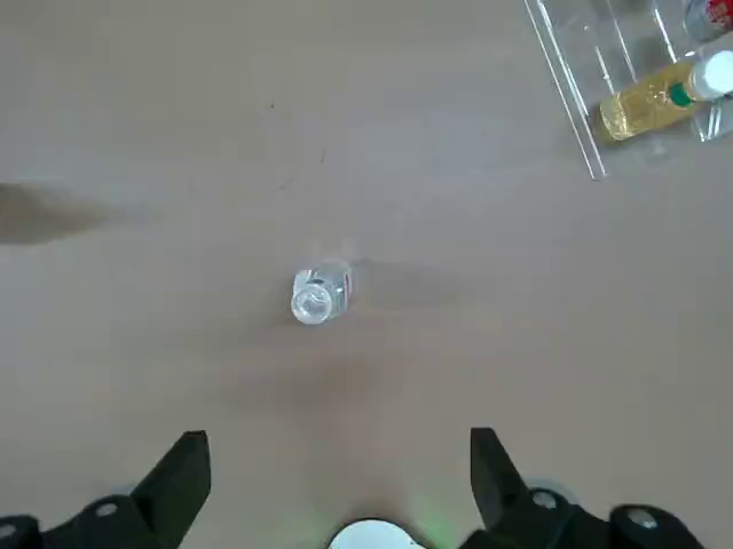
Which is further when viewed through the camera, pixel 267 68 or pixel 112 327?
pixel 112 327

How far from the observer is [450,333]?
25.47 inches

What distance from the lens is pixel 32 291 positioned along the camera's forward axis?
2.181ft

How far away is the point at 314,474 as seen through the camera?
0.685 m

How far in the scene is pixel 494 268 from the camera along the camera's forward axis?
63.2 centimetres

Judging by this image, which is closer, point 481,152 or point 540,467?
point 481,152

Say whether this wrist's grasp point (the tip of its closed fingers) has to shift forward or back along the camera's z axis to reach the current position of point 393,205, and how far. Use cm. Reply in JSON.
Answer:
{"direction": "forward", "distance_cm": 47.1}

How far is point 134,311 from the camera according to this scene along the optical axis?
26.08 inches

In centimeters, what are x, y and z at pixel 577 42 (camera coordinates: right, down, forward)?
(28.0, -31.3, 58.8)

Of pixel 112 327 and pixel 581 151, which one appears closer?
pixel 581 151

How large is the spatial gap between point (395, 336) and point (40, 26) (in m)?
0.661

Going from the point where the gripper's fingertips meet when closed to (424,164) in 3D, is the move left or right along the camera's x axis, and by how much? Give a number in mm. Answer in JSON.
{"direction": "right", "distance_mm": 87}

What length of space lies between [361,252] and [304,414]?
0.861 ft

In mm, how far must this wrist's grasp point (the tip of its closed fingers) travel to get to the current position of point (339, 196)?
503

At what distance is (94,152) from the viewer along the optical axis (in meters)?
0.634

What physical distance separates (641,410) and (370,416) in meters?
0.401

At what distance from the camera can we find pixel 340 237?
25.04 inches

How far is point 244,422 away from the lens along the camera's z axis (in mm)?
678

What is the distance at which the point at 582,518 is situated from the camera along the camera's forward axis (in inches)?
3.68

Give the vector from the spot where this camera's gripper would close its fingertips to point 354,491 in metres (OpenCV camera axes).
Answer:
(-0.012, 0.279, 0.530)

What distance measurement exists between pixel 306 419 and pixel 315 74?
50.0cm

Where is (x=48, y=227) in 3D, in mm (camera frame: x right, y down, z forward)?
(-473, -73, 651)

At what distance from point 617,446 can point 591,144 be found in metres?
0.444

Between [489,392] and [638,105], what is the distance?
423 mm

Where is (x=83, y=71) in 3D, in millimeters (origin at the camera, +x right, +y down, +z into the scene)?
(-402, -290, 620)
